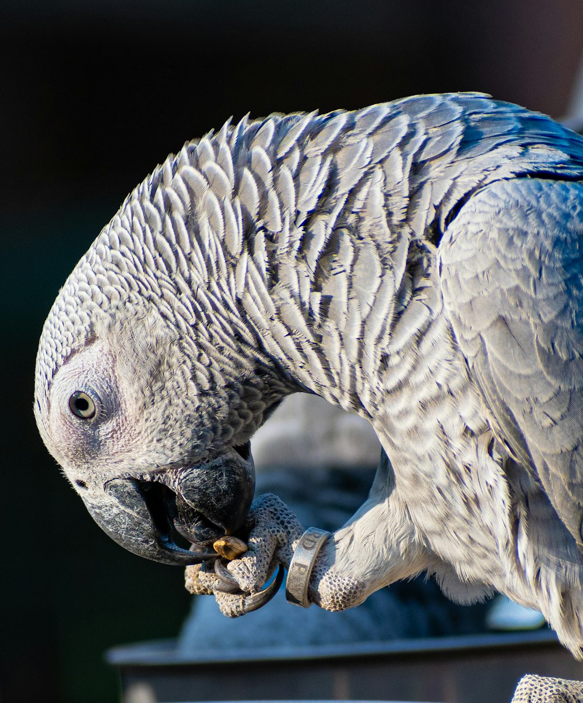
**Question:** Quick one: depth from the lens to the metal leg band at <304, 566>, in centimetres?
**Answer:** Approx. 21.2 cm.

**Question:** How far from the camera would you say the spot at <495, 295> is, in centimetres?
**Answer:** Approx. 18.2 cm.

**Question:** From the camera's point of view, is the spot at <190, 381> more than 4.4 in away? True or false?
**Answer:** True.

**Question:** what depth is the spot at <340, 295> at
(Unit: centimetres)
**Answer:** Approx. 19.5 cm.

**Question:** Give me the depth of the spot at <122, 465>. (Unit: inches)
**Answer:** Approx. 8.2 in.

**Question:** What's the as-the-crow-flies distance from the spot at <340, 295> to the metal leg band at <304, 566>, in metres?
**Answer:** Approx. 0.050 m.

